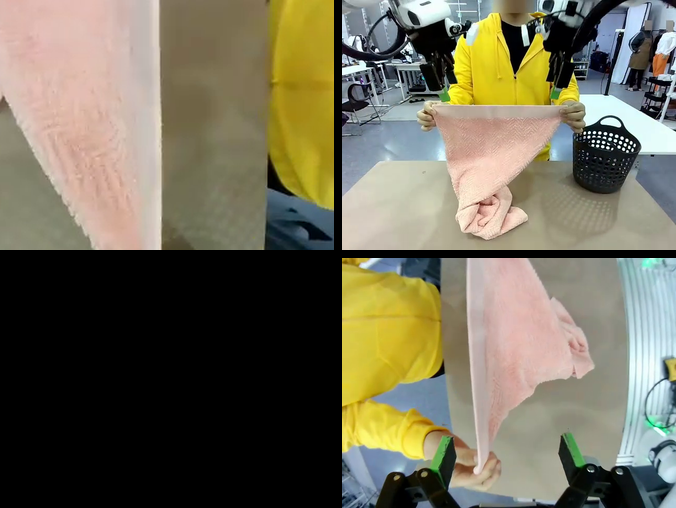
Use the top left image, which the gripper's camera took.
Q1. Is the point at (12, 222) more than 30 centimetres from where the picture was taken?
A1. yes

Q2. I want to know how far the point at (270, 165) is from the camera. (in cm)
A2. about 73.1 centimetres

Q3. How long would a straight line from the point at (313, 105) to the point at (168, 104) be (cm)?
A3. about 19.1 centimetres

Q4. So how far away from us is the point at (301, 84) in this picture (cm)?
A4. about 58.1 centimetres

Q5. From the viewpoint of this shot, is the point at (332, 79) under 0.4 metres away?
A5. no

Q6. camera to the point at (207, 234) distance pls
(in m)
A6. about 0.622 metres

